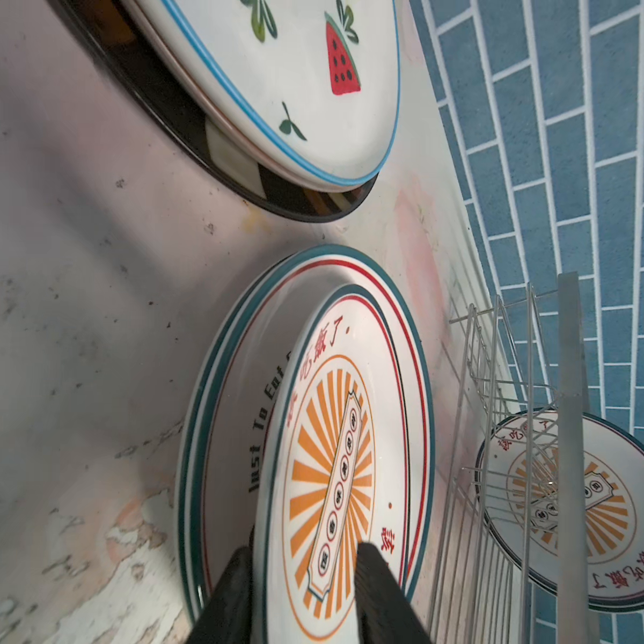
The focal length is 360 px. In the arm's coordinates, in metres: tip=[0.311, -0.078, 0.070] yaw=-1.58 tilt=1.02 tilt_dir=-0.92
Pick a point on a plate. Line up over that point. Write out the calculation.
Plate: at (637, 517)
Spot straight below the gripper: (216, 531)
Gap right in the image ~ 0.418 m
Gap up in the image ~ -0.080 m (as if seen from straight overhead; perspective puts the point's pixel above the landing spot)
Image right, in the arm's axes = (cos(yaw), sin(yaw)) = (cos(-1.58), sin(-1.58)) = (-0.009, -1.000)
Image up, in the arm's axes = (-sin(yaw), cos(yaw)) = (1.000, -0.009)
Move = gap right * image right + gap up * image up = 0.418 * (-0.009, -1.000) + (-0.080) * (1.000, -0.009) = (-0.084, -0.417) m
Target = tip + move = (0.311, -0.078) + (-0.084, -0.417) = (0.227, -0.495) m
Distance to move = sqrt((-0.084)**2 + (-0.417)**2) = 0.425 m
Lined up before the move (within 0.02 m)? 0.425 >= 0.02, so no
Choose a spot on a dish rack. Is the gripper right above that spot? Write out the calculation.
Dish rack: at (473, 605)
Spot straight below the gripper: (216, 531)
Gap right in the image ~ 0.364 m
Gap up in the image ~ -0.181 m
Image right, in the arm's axes = (cos(yaw), sin(yaw)) = (cos(-1.58), sin(-1.58)) = (-0.009, -1.000)
Image up, in the arm's axes = (-sin(yaw), cos(yaw)) = (1.000, -0.009)
Move = gap right * image right + gap up * image up = 0.364 * (-0.009, -1.000) + (-0.181) * (1.000, -0.009) = (-0.184, -0.362) m
Target = tip + move = (0.311, -0.078) + (-0.184, -0.362) = (0.127, -0.440) m
Distance to move = sqrt((-0.184)**2 + (-0.362)**2) = 0.406 m
Lined up (within 0.02 m)? 0.406 >= 0.02, so no
